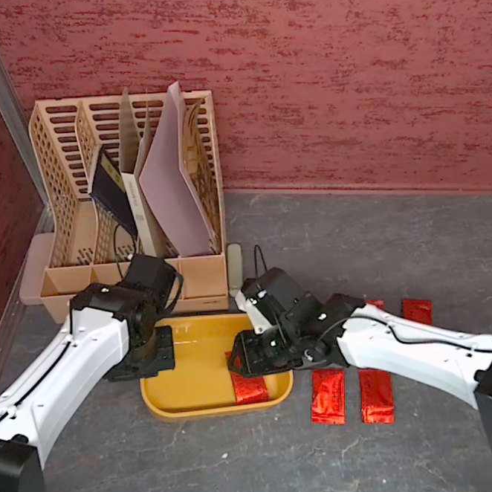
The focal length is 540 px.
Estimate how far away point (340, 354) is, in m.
0.644
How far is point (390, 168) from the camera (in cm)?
122.5
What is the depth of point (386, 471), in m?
0.852
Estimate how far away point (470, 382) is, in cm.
51.8
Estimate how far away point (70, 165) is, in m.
1.116
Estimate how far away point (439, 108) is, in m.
1.096
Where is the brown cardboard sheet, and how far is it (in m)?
(127, 116), 1.019 m
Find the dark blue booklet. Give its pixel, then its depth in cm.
(106, 190), 99.9 cm
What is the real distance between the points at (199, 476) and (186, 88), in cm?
68.4
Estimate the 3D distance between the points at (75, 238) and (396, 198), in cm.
71.1
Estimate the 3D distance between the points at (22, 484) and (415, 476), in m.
0.623
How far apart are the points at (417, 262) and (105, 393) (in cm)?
65.4
